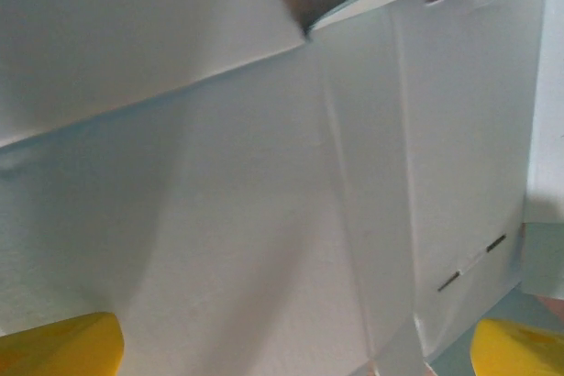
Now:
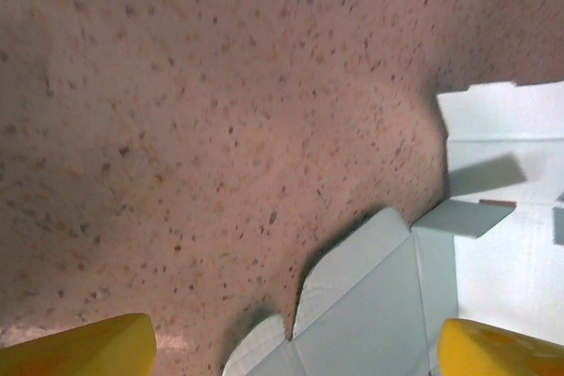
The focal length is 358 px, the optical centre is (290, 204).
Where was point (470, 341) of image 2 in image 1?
on the gripper
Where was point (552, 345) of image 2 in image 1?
on the gripper
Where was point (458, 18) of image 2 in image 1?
out of view
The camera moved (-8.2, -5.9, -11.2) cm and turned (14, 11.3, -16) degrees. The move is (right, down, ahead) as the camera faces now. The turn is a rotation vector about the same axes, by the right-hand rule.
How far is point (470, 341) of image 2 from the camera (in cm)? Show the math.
In image 1: it moves with the camera, so can't triangulate
Estimated depth ≈ 7.7 cm
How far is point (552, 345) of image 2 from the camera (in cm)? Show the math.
In image 1: it moves with the camera, so can't triangulate
Estimated depth ≈ 7.3 cm
